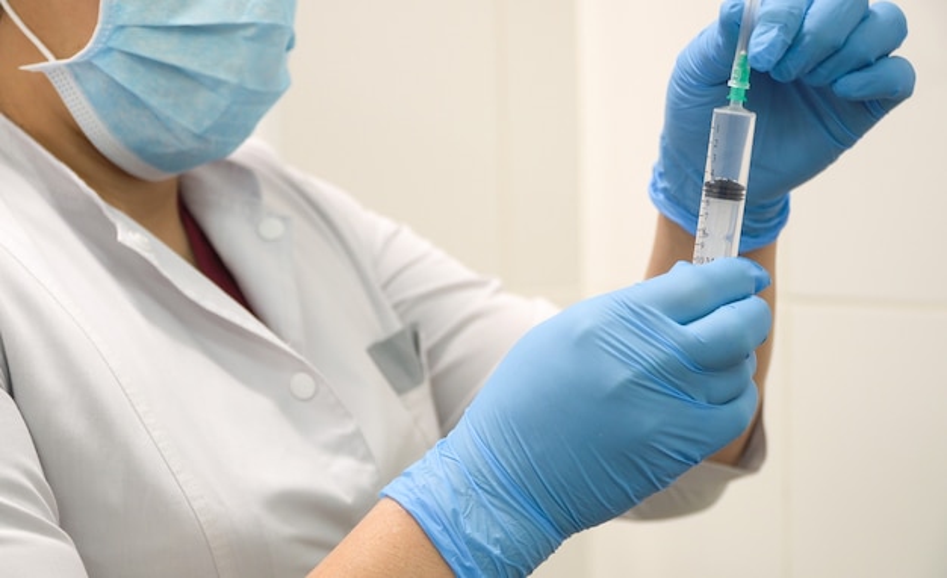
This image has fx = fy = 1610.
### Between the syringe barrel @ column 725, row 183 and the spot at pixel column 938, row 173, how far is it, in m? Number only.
0.129

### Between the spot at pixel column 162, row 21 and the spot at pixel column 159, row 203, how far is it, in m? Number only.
0.094

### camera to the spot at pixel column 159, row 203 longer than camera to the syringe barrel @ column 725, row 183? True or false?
true

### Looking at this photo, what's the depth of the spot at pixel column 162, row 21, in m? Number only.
0.672

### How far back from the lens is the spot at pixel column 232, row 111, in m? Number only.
0.692

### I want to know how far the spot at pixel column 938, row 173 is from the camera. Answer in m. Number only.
0.667

